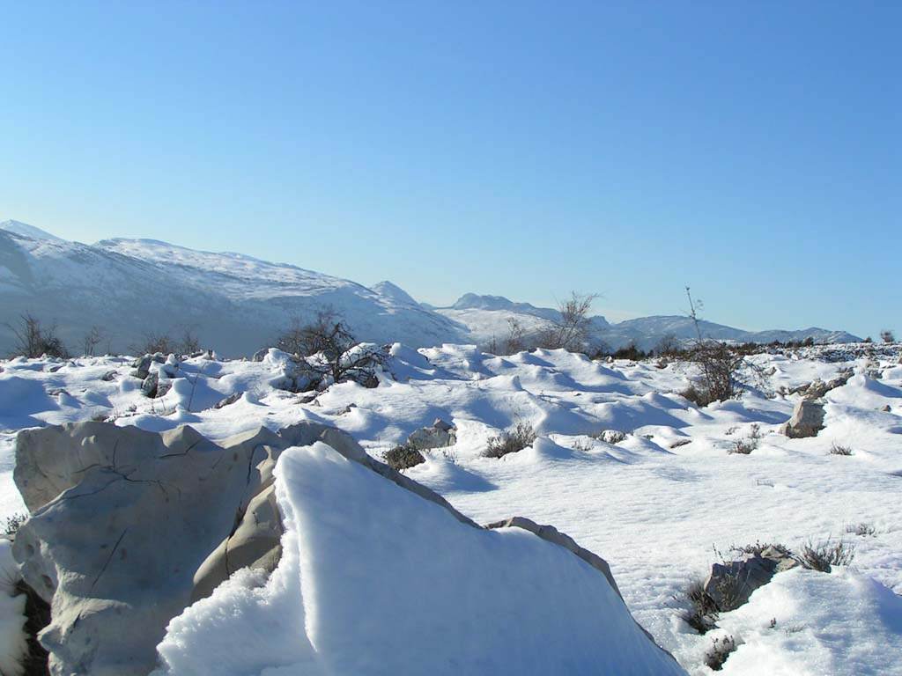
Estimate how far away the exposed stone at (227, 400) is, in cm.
993.0
